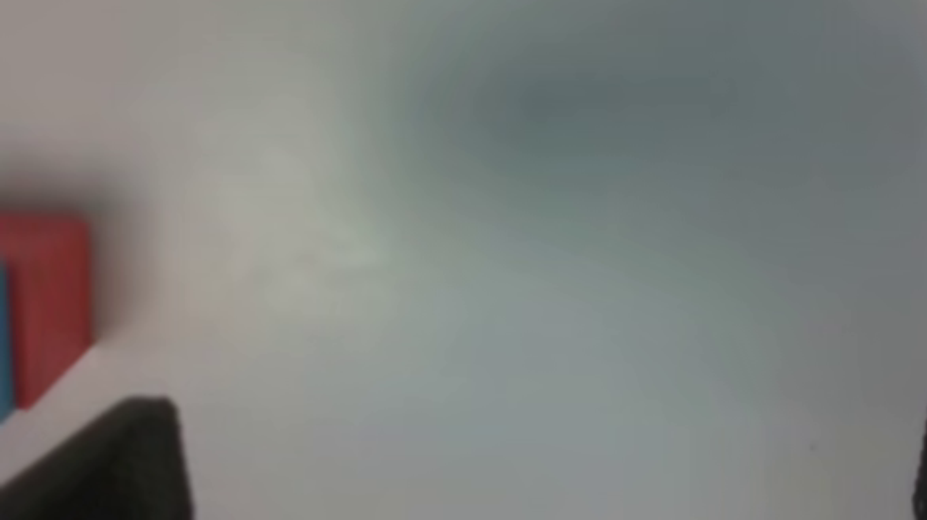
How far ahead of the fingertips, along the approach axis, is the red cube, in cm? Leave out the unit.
11.5
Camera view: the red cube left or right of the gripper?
left
